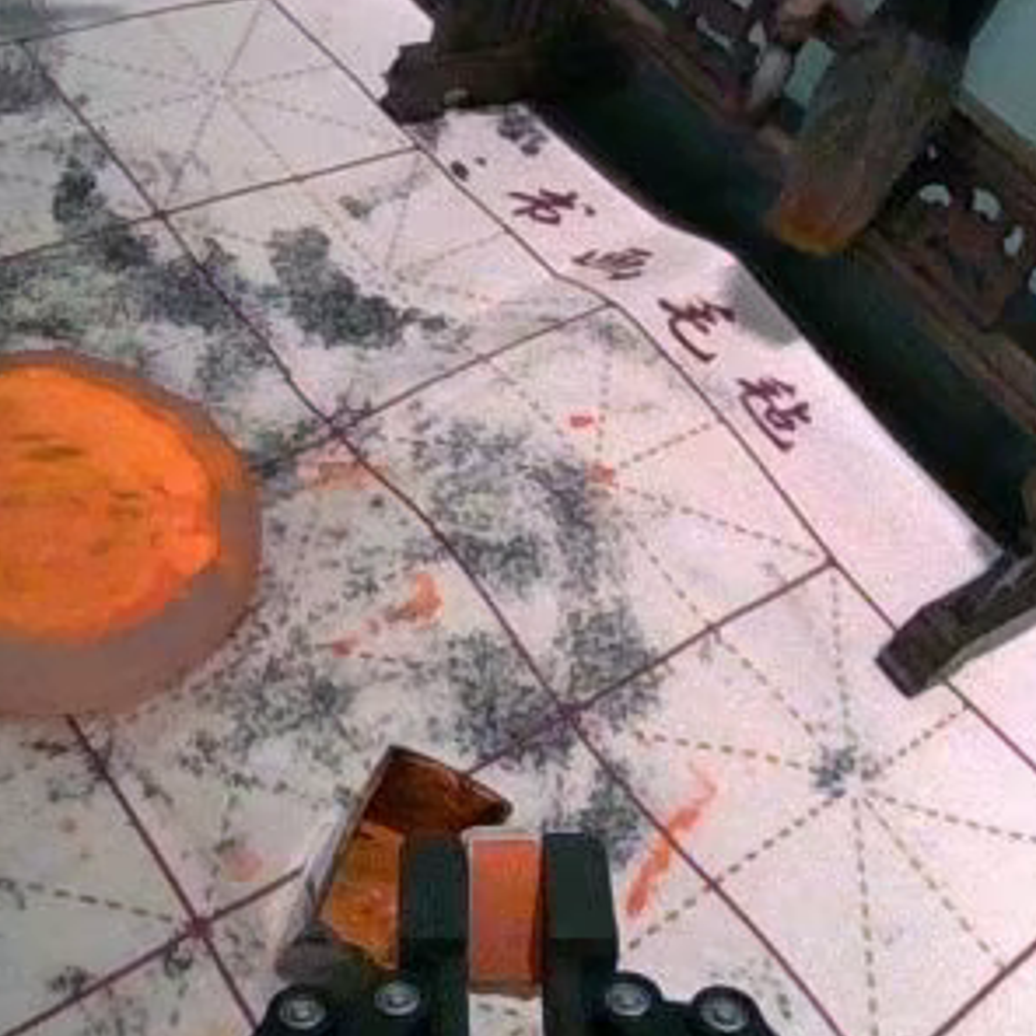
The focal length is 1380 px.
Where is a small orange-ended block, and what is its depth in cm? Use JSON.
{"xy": [502, 855], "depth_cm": 15.3}
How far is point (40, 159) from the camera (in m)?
0.421
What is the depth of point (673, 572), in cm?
35.6
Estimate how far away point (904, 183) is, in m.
0.365
